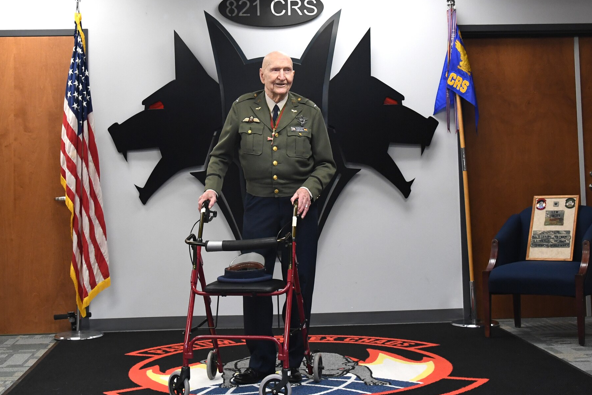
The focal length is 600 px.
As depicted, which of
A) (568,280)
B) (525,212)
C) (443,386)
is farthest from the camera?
(525,212)

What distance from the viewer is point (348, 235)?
4200 mm

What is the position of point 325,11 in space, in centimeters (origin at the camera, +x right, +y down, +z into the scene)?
(21, -132, 422)

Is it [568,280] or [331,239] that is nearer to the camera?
[568,280]

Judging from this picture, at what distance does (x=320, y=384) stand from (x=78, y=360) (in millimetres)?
1429

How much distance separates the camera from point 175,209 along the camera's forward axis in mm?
4155

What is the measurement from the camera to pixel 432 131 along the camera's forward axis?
4.21 metres

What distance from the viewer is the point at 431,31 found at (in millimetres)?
4262

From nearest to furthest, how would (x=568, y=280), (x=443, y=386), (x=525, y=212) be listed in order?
(x=443, y=386), (x=568, y=280), (x=525, y=212)

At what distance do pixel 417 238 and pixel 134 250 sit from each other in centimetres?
198

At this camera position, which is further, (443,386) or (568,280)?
(568,280)

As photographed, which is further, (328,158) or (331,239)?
(331,239)

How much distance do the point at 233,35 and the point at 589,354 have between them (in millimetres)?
2986

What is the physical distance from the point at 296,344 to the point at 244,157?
34.7 inches

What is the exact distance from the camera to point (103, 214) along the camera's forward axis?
413 centimetres

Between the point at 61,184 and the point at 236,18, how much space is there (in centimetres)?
167

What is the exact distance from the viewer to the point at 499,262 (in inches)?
148

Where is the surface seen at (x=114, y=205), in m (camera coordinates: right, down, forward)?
(-1.25, 0.06, 4.14)

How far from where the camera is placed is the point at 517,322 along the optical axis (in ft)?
13.1

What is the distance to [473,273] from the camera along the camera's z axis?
13.9 ft

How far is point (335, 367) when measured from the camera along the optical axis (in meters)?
2.91

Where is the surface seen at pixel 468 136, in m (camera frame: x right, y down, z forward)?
(1.24, -0.44, 4.30)

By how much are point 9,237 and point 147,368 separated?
173cm
